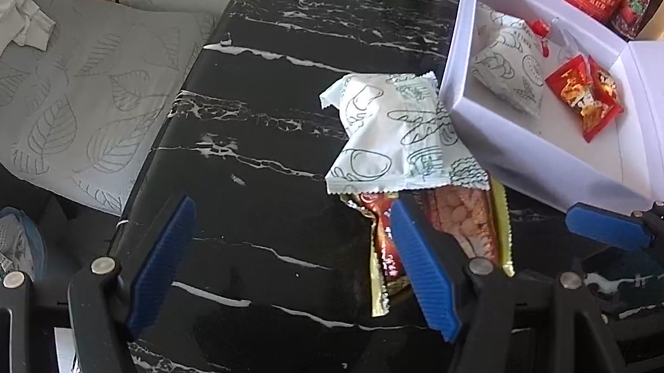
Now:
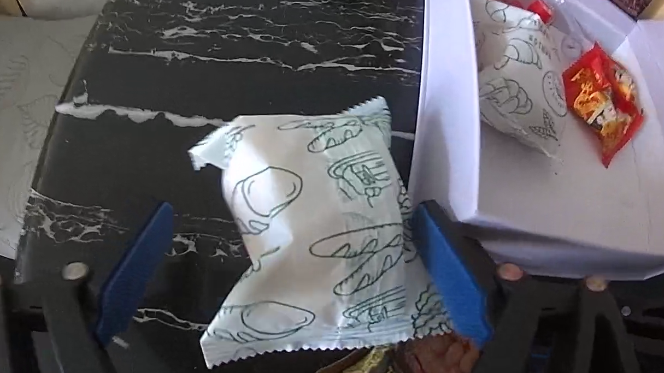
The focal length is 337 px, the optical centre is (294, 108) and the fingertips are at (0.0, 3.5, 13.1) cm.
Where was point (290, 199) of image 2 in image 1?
[377, 96]
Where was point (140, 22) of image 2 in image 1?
[266, 4]
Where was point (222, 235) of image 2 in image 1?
[318, 122]
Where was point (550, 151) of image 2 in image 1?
[531, 110]
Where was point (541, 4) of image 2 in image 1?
[541, 22]
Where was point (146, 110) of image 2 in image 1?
[273, 53]
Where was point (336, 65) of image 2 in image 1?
[393, 45]
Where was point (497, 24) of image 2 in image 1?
[497, 27]
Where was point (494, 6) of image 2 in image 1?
[495, 15]
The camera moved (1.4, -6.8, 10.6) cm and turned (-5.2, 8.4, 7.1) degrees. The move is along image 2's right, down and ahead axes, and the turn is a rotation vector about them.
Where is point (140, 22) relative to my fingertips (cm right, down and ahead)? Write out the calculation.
Same point in image 1: (266, 4)
Lens distortion: too large to triangulate
Depth by eye ≈ 20.3 cm
Right of the camera ≈ -10.3 cm
Down from the camera ≈ -5.7 cm
Offset = (right, down, depth) − fingertips = (-10.3, -5.7, 20.3) − (0.0, 3.5, 13.1) = (-10.3, -9.2, 7.2) cm
Would the fingertips close on that exact spot? no
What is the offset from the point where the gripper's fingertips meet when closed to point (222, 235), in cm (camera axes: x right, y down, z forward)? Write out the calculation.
Same point in image 1: (318, 122)
Lens distortion: small
Without the rotation = (318, 122) rotated by (5.2, -8.4, -7.1) degrees = (268, 91)
Parallax in y = 91 − 235 = -144 px
Pixels from centre = 91 − 108 = -17 px
Depth = (focal length × move down − pixels from centre × move ahead) ÷ parallax = (337 × (-6.8) − (-17) × 10.6) ÷ (-144) = (-2291.6 − (-180.2)) ÷ (-144) = -2111.4 ÷ (-144) = 14.7 cm
Right of the camera ≈ -3.4 cm
Down from the camera ≈ 6.0 cm
Offset = (right, down, depth) − fingertips = (-3.4, 6.0, 14.7) − (0.0, 3.5, 13.1) = (-3.4, 2.5, 1.6) cm
Would the fingertips close on that exact spot? no
